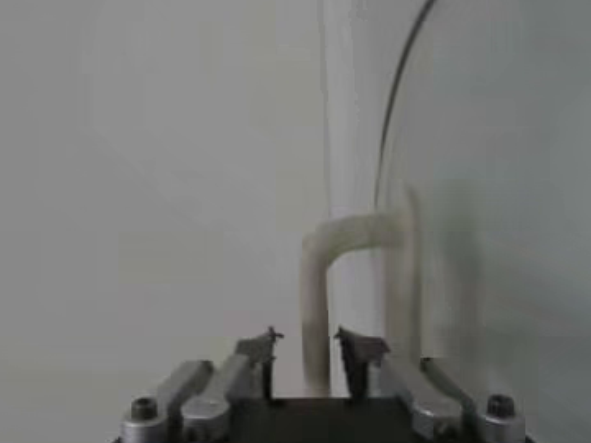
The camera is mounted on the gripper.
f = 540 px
> Which has the larger distance to the camera, the cover @ (x=570, y=246) or the surface at (x=10, y=87)?
The surface at (x=10, y=87), I'd say.
> Which has the larger distance to the camera, the surface at (x=404, y=5) or the surface at (x=531, y=235)?
The surface at (x=404, y=5), I'd say.
> Which has the larger distance to the camera, the surface at (x=534, y=45) or the surface at (x=197, y=81)?
The surface at (x=197, y=81), I'd say.
> Work out how far the surface at (x=301, y=155) is from the camera's viewpoint.
Depth: 57.2 centimetres.
> Estimate how far the surface at (x=10, y=87) lies from the surface at (x=301, y=155) in the physical scene.
30.1 centimetres
> Under 20 centimetres from the camera, the surface at (x=329, y=10)?
no
> How far is the surface at (x=531, y=235) located from the surface at (x=534, y=45)?
Approximately 6.3 centimetres.
